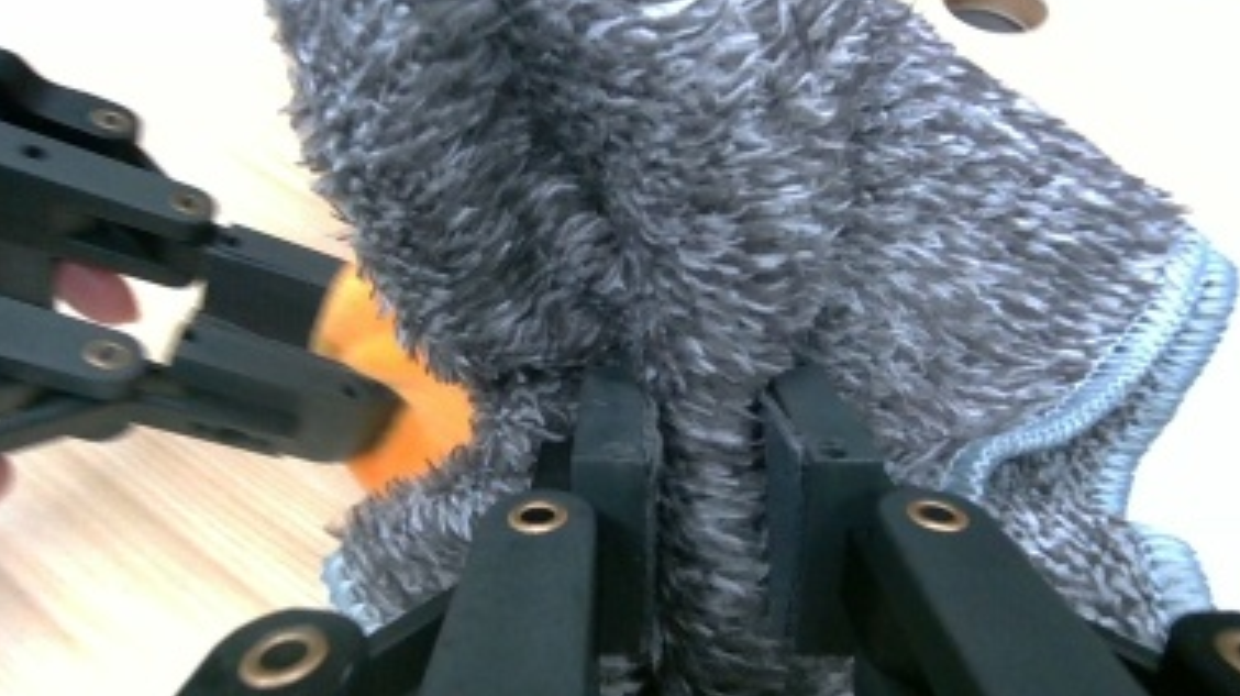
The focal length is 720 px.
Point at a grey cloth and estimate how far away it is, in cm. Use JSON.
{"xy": [727, 209], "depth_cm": 8.4}
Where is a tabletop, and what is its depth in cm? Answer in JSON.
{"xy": [994, 1], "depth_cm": 35.2}
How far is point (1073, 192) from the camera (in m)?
0.105
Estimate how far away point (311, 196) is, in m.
0.275
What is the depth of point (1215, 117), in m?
0.299
